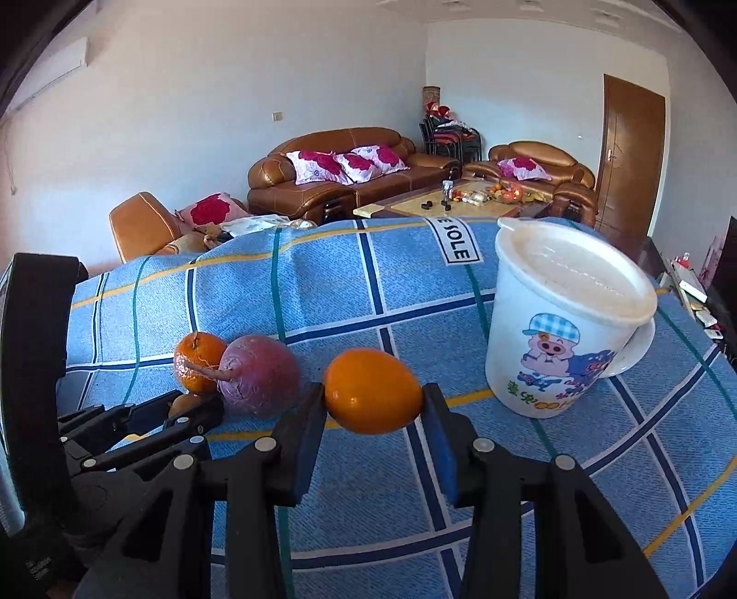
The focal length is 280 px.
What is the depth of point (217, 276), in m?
0.213
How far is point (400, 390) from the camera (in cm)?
10.5
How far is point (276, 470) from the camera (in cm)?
6.7
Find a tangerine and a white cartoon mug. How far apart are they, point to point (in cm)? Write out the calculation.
Tangerine: at (372, 394), depth ≈ 10.2 cm
White cartoon mug: at (574, 306), depth ≈ 9.3 cm
Difference across the image ≈ 8.8 cm
Depth difference = 10.2 − 9.3 = 0.9 cm
Total distance = √(difference across the image² + depth difference²) = √(8.8² + 0.9²) = 8.8 cm
